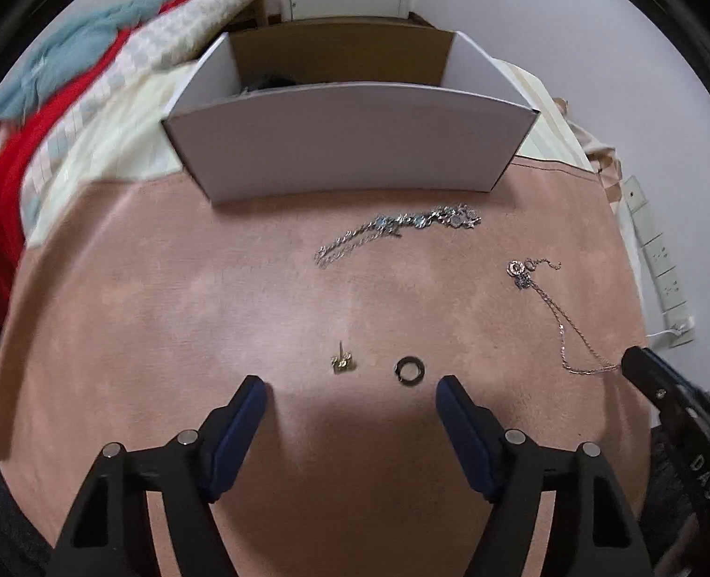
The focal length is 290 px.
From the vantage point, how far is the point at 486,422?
3.03 inches

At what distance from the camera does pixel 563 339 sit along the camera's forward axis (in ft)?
0.434

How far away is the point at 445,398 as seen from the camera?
0.101 m

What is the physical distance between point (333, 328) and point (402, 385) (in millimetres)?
41

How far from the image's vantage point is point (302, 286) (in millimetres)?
137

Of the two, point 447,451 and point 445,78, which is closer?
point 447,451

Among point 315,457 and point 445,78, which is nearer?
point 315,457

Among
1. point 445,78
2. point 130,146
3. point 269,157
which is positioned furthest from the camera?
point 445,78

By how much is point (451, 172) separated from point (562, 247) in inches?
3.65

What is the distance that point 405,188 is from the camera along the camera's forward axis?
161 mm

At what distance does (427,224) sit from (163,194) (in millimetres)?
172

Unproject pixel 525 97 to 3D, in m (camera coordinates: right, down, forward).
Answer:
(0.088, -0.100, 0.104)

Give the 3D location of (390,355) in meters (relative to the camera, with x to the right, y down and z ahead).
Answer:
(0.016, 0.030, 0.127)

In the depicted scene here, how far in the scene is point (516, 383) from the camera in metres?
0.123

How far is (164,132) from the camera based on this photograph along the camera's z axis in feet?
0.314

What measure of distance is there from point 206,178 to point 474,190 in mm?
157

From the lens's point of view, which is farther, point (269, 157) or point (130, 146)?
point (130, 146)

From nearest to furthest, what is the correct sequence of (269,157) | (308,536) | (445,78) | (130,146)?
1. (308,536)
2. (269,157)
3. (130,146)
4. (445,78)

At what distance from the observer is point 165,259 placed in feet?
0.460

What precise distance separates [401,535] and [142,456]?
0.113 meters

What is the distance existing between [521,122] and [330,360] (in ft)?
0.492

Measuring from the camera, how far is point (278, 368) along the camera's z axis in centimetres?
12.3

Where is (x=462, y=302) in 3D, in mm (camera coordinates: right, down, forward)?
(54, 6, 138)
